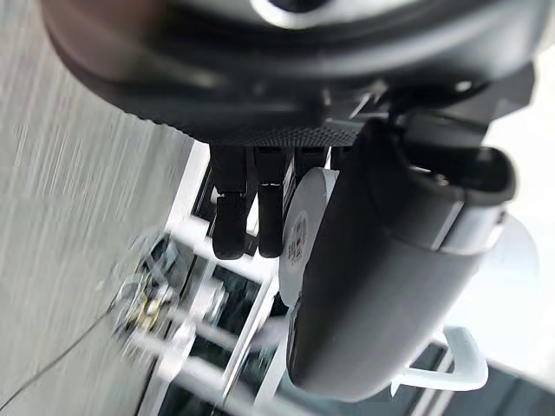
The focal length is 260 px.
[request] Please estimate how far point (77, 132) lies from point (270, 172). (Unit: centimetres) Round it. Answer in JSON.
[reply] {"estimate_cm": 96}
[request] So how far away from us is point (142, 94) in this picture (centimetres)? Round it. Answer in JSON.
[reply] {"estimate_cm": 5}
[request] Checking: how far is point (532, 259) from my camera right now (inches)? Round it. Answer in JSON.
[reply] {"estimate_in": 5}
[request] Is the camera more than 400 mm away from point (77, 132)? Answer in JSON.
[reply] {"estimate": true}
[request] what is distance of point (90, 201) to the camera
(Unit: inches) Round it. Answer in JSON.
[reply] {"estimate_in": 37}
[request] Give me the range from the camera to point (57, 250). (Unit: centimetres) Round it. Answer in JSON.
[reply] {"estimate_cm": 90}
